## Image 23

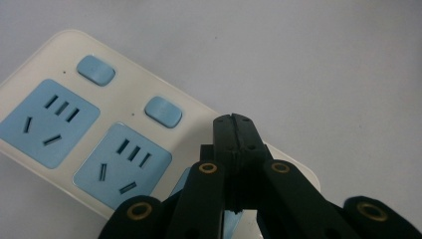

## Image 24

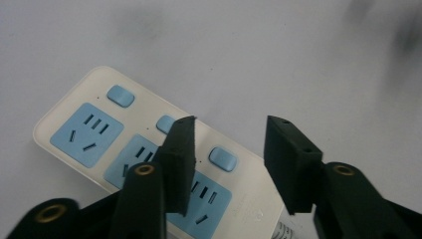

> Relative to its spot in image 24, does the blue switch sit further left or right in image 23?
Left.
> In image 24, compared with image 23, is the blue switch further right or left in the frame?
Right.
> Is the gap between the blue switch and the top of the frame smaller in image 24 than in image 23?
No.
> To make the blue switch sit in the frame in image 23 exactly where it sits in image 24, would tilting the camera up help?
Yes.
